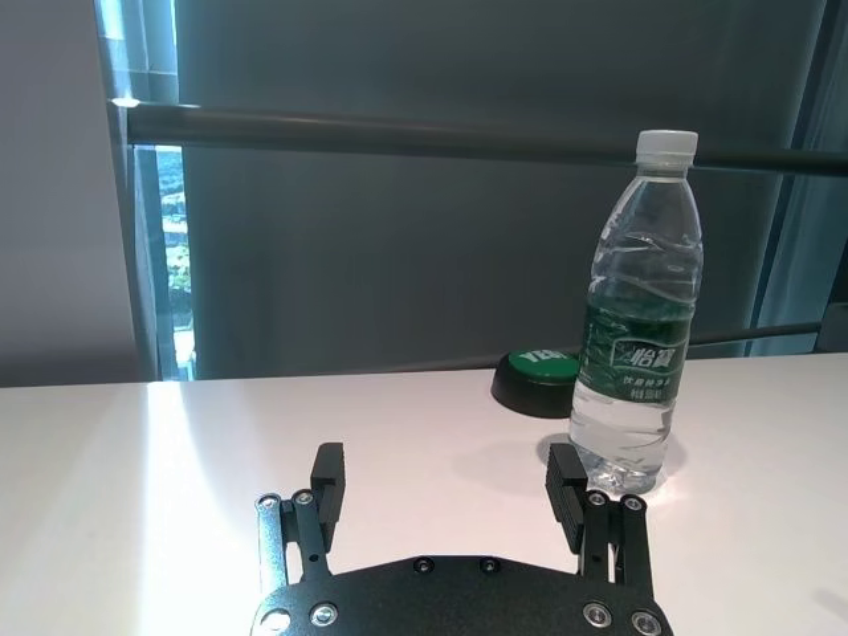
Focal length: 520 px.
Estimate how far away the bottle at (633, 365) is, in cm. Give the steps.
Real span ≈ 21.6 cm
Endpoints: (616, 492), (665, 132)
Apparent span = sqrt((665 - 616)^2 + (492 - 132)^2) = 363 px
Distance from the camera = focal length * real span / apparent span = 520 * 21.6 / 363 = 30.9 cm
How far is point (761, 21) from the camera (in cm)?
105.7
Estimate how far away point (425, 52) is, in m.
0.873
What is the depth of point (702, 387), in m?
0.504
